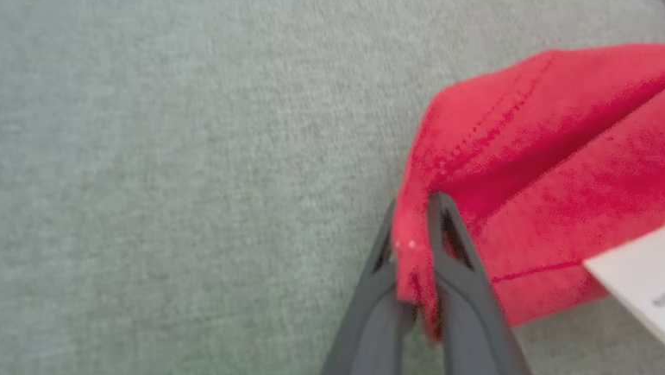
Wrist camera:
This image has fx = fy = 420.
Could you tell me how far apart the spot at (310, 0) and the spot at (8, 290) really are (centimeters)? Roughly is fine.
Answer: 13 cm.
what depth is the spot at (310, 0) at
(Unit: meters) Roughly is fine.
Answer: 0.16 m.
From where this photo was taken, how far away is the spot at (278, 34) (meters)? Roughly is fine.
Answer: 0.15 m.
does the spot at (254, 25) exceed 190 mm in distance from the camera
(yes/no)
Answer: No.
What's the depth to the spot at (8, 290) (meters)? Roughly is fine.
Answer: 0.11 m.
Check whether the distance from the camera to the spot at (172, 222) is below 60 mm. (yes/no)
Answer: No.
